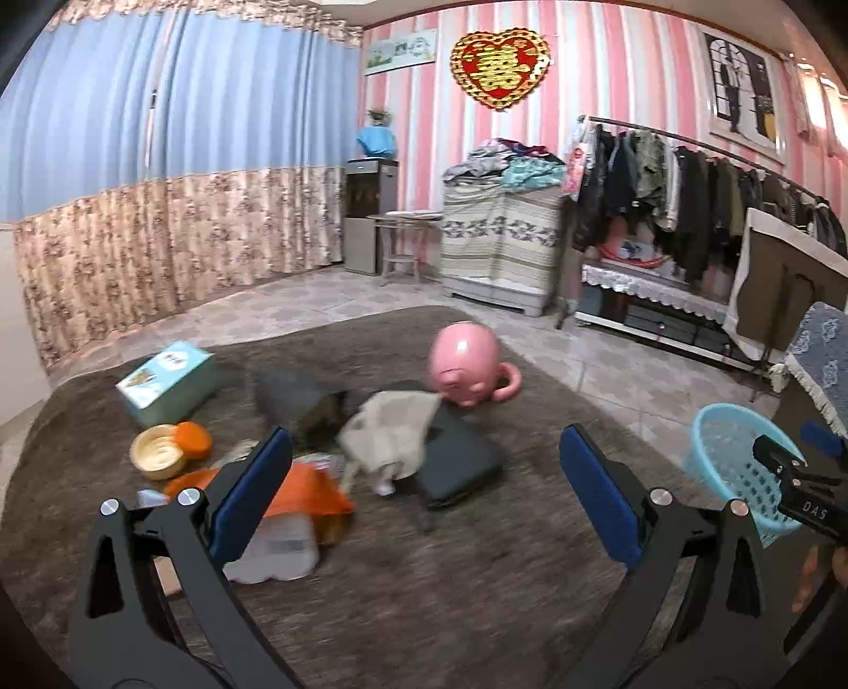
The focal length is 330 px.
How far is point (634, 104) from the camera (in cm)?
147.8
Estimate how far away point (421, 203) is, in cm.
265.6
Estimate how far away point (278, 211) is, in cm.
232.1
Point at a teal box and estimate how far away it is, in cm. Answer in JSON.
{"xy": [163, 391], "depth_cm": 24.9}
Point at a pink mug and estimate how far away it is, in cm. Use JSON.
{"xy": [466, 369], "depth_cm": 32.2}
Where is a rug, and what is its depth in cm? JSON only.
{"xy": [487, 601], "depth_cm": 15.2}
